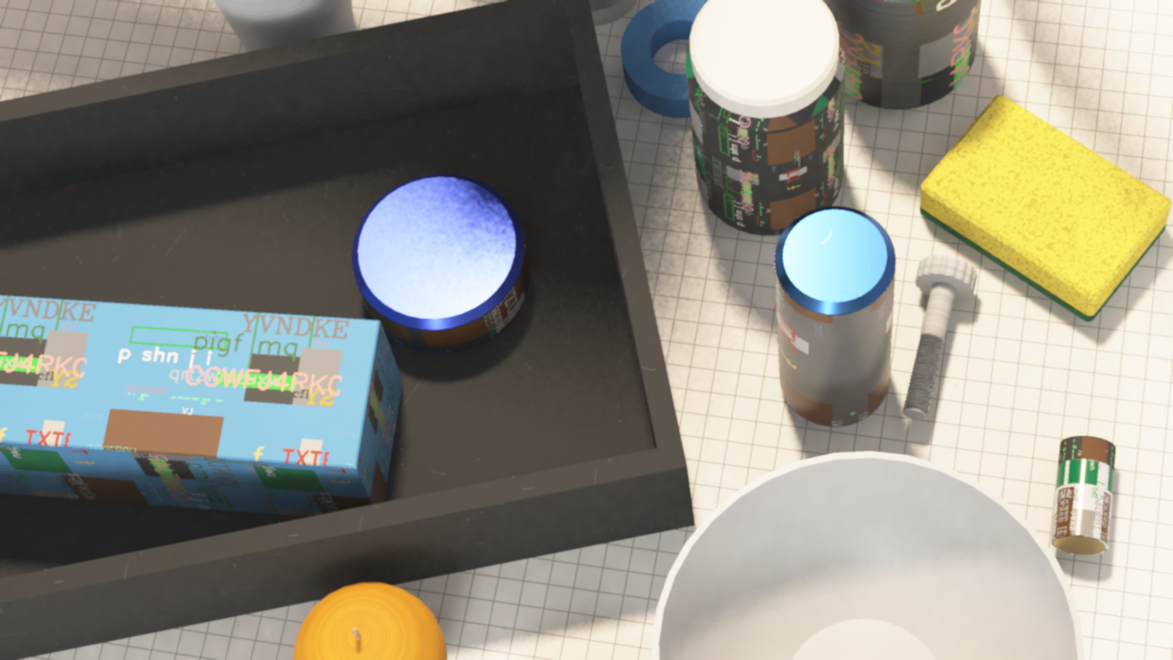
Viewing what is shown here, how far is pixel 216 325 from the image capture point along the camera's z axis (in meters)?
1.192

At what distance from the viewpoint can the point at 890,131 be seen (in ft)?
4.225

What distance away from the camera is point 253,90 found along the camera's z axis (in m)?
1.263

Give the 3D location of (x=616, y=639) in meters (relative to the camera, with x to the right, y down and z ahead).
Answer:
(0.014, 0.144, 1.187)

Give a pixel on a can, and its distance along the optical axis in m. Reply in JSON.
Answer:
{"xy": [834, 314], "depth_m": 1.105}

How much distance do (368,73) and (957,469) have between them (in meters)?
0.349

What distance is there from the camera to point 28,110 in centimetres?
124.9

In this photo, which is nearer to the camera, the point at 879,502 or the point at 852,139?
the point at 879,502

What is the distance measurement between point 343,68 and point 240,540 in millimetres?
254

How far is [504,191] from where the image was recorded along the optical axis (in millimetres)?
1289

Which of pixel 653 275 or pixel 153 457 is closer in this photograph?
pixel 153 457

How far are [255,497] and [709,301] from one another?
0.242 meters

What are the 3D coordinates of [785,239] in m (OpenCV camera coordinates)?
(0.087, -0.039, 1.118)

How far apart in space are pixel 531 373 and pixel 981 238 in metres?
0.228

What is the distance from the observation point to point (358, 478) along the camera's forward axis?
1.167 meters

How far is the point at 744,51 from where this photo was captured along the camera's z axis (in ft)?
3.813

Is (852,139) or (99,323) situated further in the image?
(852,139)

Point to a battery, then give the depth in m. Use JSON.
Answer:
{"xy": [1083, 495], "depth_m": 1.170}

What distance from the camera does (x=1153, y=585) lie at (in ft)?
3.858
